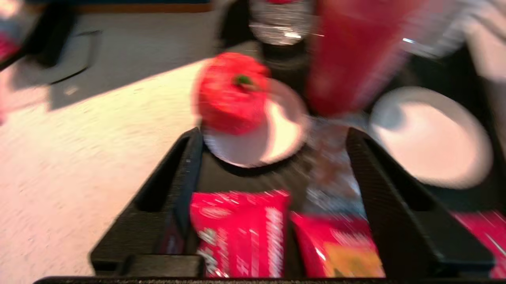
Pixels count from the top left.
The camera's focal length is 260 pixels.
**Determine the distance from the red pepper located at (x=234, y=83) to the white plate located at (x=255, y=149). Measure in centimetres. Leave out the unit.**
7.4

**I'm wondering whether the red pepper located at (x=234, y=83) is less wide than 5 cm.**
No.

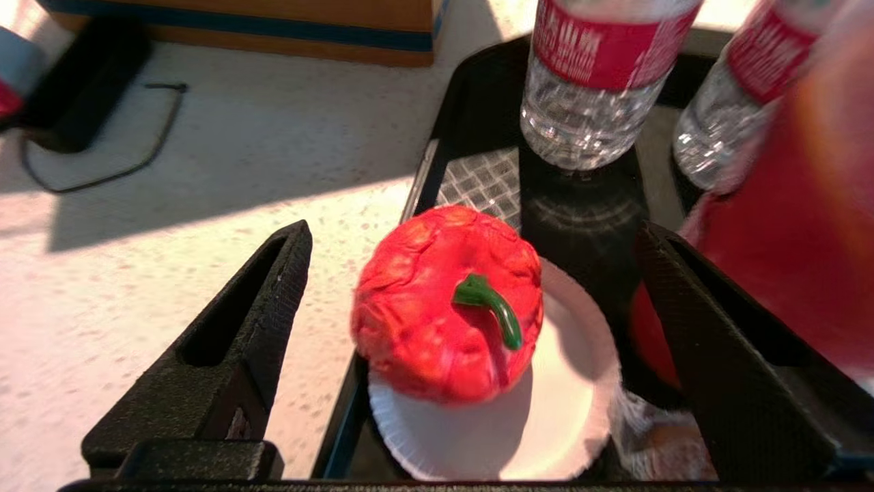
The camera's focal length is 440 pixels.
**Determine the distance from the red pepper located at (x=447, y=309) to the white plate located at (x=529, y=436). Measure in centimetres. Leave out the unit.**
7.7

